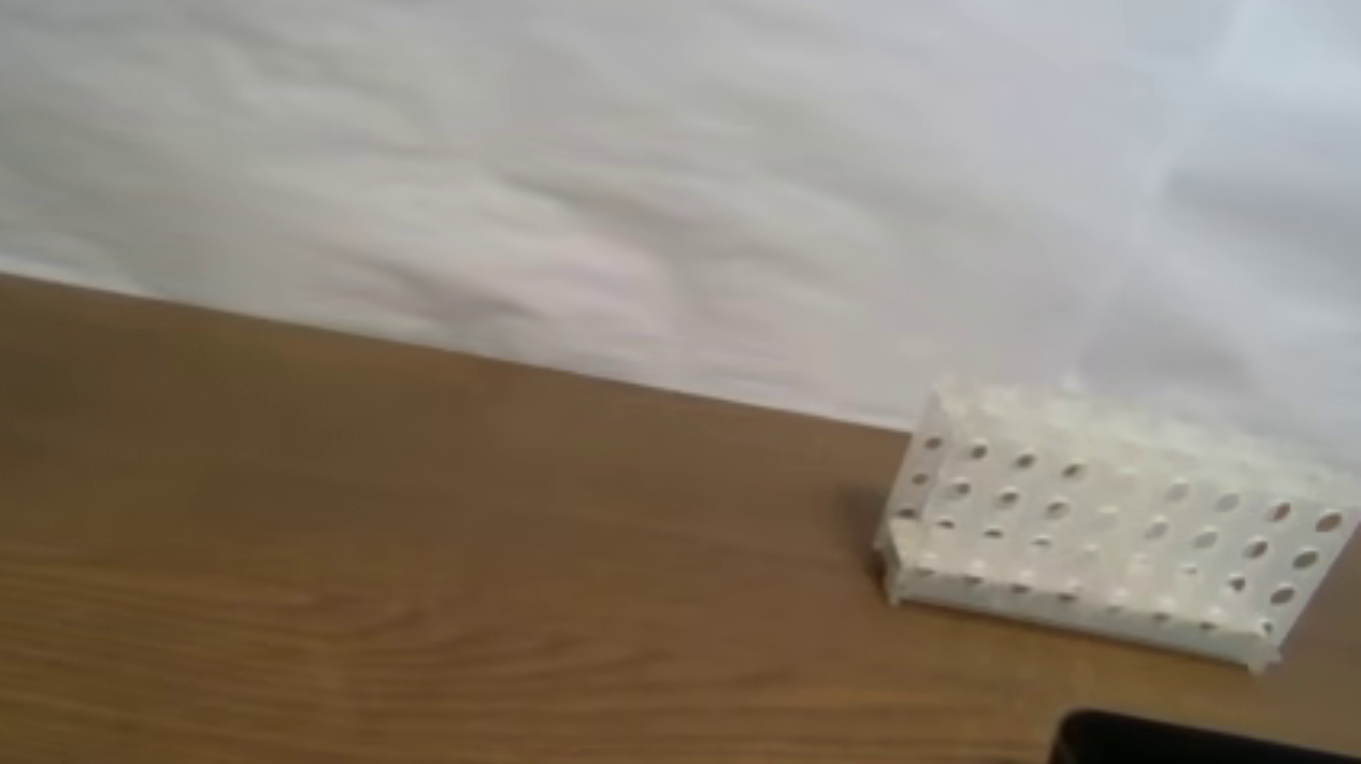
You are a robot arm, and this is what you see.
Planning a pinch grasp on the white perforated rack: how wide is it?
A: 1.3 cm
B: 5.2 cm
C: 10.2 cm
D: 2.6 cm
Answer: C: 10.2 cm
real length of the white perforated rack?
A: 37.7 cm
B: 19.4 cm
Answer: B: 19.4 cm
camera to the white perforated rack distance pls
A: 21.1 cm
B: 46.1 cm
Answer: B: 46.1 cm
